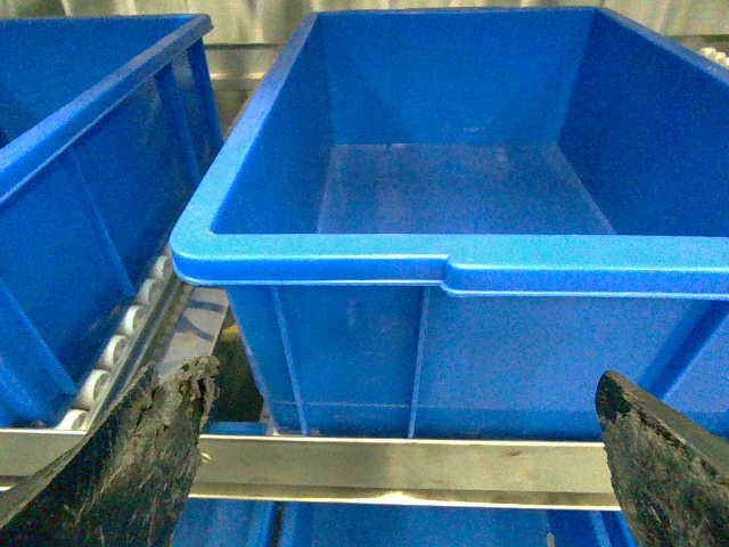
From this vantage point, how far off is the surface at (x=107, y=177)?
Roughly 14.7 inches.

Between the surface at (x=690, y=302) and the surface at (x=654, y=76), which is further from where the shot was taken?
I think the surface at (x=654, y=76).

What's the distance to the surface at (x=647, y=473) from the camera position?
Close to 3.2 inches.

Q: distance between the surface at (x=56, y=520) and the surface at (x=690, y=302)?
The distance is about 9.1 inches.

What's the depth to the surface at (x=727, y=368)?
Somewhere near 8.9 inches.

